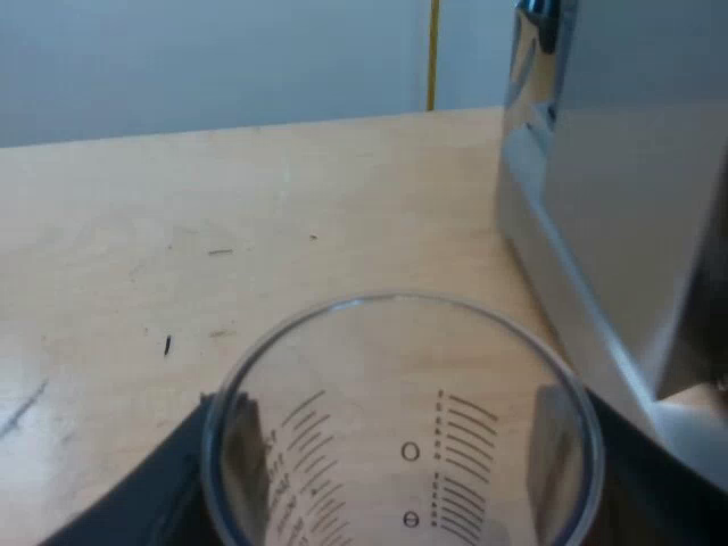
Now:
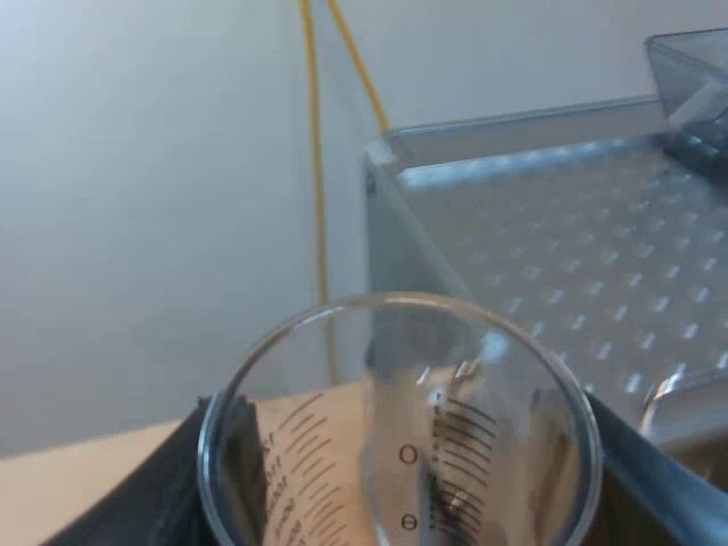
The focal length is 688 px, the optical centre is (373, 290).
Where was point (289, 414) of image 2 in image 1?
moved
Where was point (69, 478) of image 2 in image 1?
[68, 173]
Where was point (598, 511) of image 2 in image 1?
on the gripper
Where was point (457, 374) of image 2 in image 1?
moved
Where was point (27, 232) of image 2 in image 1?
out of view
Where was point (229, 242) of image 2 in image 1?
out of view
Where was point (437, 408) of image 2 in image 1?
moved
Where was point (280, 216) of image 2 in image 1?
out of view
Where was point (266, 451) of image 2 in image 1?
moved
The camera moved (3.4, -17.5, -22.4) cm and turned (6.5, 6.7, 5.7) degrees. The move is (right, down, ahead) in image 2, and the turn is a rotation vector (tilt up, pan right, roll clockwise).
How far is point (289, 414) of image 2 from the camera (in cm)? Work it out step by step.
Same point in image 1: it moved, so can't triangulate
Depth by eye ≈ 11.2 cm
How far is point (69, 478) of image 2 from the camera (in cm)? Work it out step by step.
Same point in image 1: (68, 173)
Lens distortion: small
With the camera's turn undone = (68, 173) rotated by (-6.5, -6.7, -5.7) degrees = (-37, 284)
Disparity in y = 284 - 478 = -194 px
Pixels from centre = 284 - 290 = -6 px
Depth = (focal length · move down - pixels from centre · move ahead) / disparity = (688 · (-17.5) - (-6) · (-22.4)) / (-194) = (-12040 - 134.4) / (-194) = -12174.4 / (-194) = 62.8 cm
